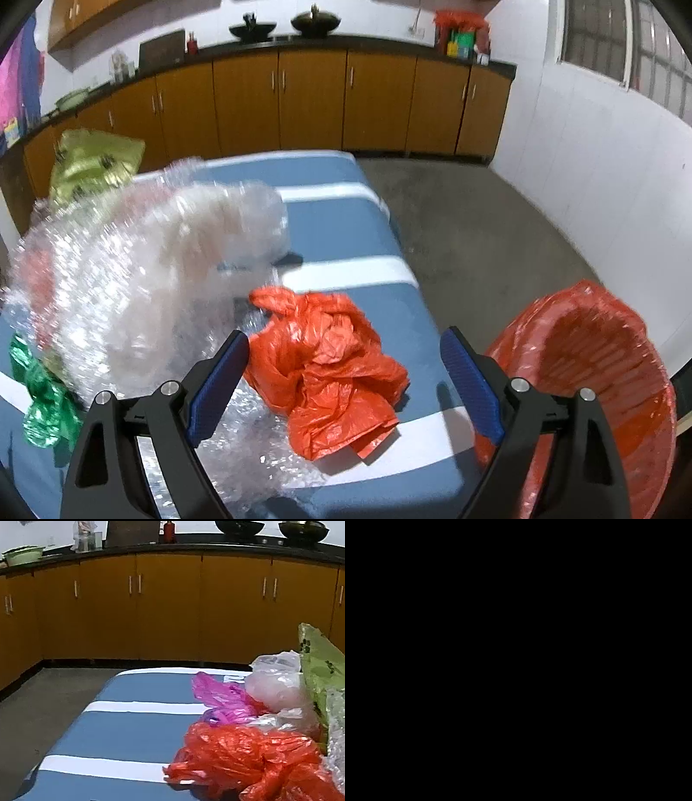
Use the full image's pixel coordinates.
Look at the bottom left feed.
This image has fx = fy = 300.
What depth does the camera see the pink bag located at (221, 695) at? I need it in millimetres.
Answer: Depth: 345 mm.
How far is it from pixel (310, 668) over to pixel (56, 555)? I need it in millimetres.
Answer: They're about 2103 mm apart.
What's the distance to the big orange bag located at (258, 769) from the camera position? I need it in millimetres.
Answer: That's 219 mm.
Judging by depth only, is the blue-and-white striped table located at (138, 754) nearer to the viewer than the yellow-green wrapper located at (324, 666)?
Answer: No.
